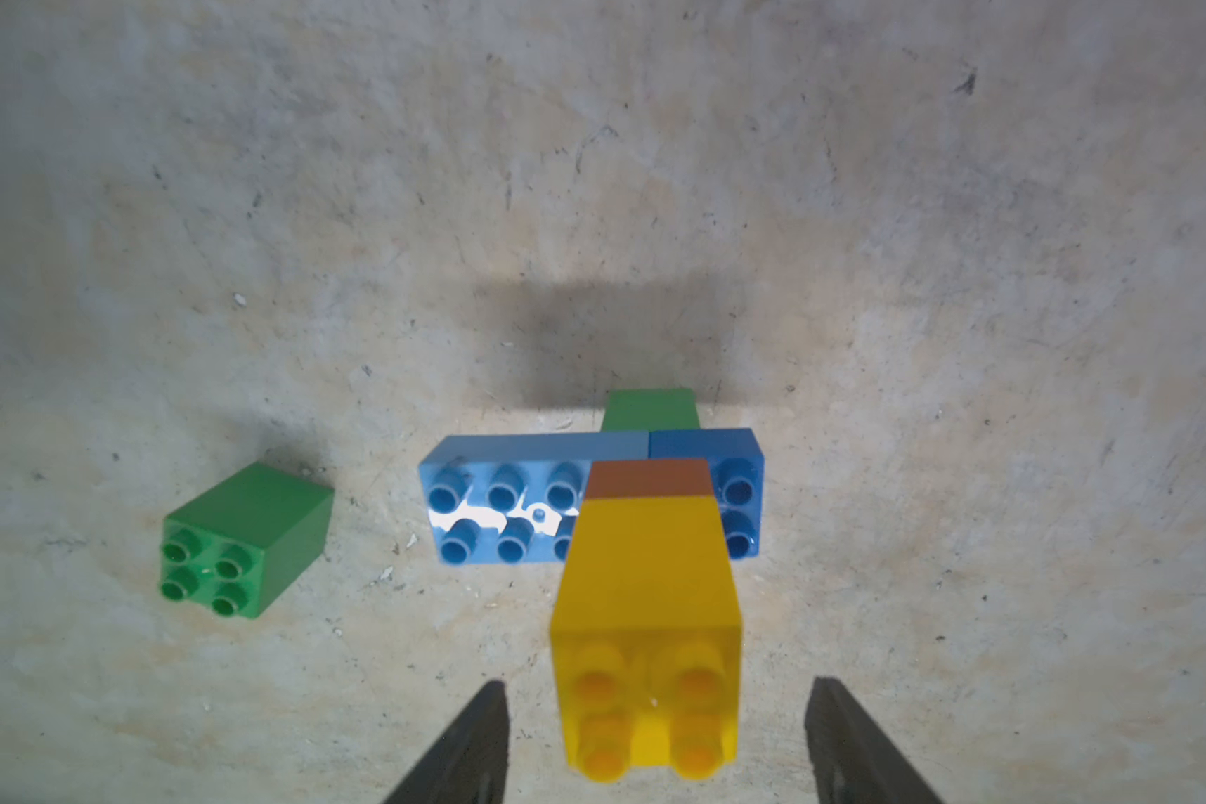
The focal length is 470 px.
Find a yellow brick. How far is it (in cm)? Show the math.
Position in the image: (644, 634)
Opposite edges: (551, 641), (741, 635)
Apparent size = √((741 − 551)² + (641 − 635)²) = 190 px
Real size ≈ 3.2 cm
Depth = focal length × real size ÷ apparent size = 470 × 3.2 ÷ 190 = 7.9 cm
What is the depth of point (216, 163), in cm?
15.6
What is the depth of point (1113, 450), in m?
0.197
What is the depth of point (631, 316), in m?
0.175
